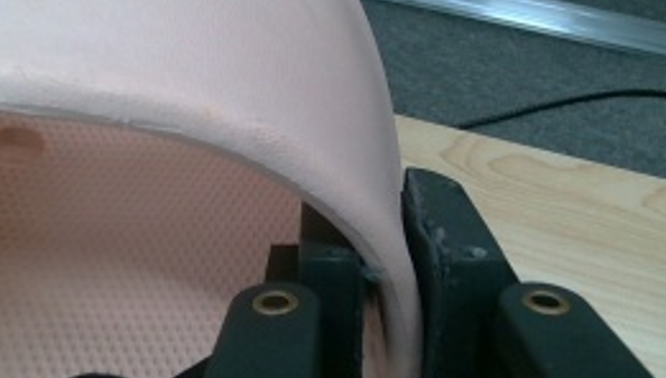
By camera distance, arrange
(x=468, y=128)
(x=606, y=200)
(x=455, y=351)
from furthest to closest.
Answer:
(x=468, y=128) → (x=606, y=200) → (x=455, y=351)

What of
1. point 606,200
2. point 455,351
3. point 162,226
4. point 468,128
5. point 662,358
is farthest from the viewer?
point 468,128

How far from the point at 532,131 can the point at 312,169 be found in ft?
3.549

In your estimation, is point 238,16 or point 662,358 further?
point 662,358

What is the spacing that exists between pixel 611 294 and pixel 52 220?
0.285 m

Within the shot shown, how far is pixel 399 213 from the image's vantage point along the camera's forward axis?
9.2cm

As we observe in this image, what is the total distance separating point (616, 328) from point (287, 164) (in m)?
0.293

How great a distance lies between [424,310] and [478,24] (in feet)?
3.914

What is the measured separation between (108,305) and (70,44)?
11.0 cm

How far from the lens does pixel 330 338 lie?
8.0 cm

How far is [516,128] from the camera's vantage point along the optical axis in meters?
1.083

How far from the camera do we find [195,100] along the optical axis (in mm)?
70

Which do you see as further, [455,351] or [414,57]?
[414,57]

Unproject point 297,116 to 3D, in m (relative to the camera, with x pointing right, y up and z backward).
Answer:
(-0.005, 0.010, -0.078)

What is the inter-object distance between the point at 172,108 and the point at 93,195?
116 millimetres

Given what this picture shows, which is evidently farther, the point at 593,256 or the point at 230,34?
the point at 593,256

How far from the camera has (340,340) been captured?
0.264 feet

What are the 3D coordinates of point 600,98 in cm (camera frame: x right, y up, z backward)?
(53.5, 18.1, -110.2)

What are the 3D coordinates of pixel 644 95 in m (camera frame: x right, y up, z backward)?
(0.621, 0.186, -1.100)

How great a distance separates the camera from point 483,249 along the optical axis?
0.080 metres

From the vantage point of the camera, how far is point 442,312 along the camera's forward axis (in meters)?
0.079

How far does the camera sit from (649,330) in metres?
0.303

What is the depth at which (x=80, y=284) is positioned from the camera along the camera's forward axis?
163 mm
